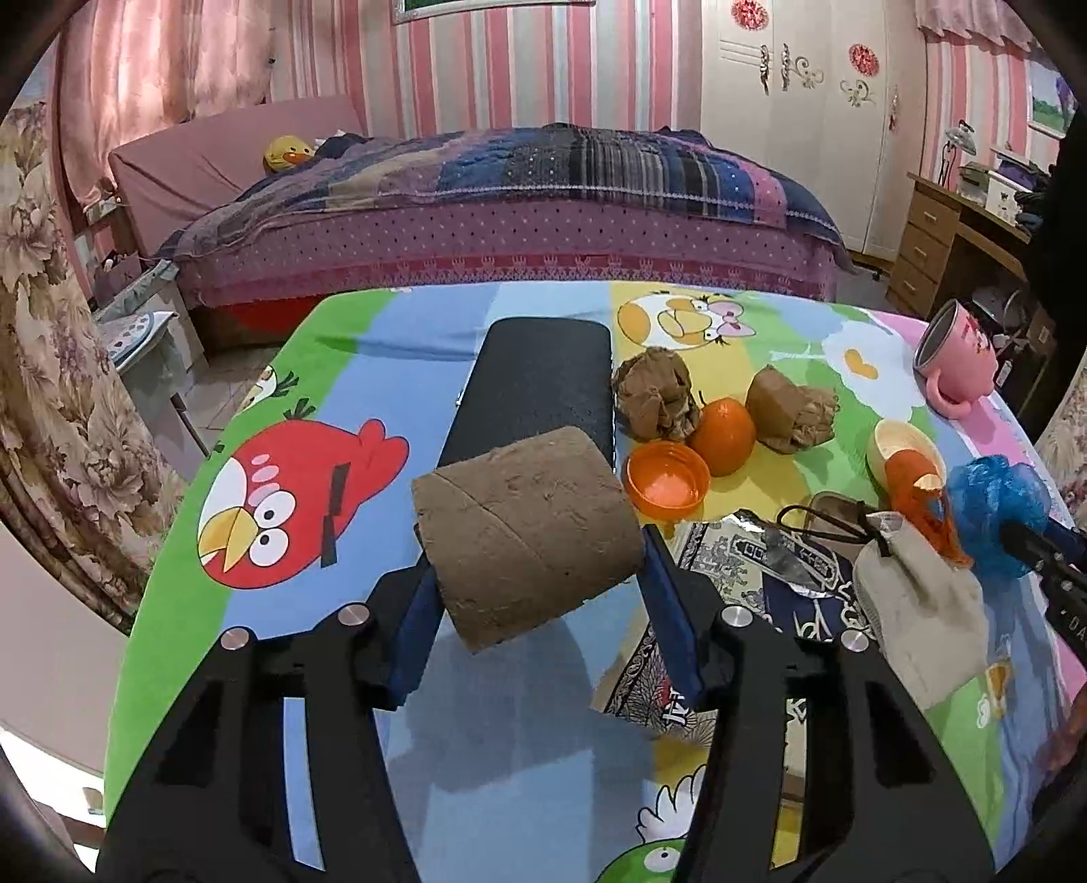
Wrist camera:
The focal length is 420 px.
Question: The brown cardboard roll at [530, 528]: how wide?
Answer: around 5.2 centimetres

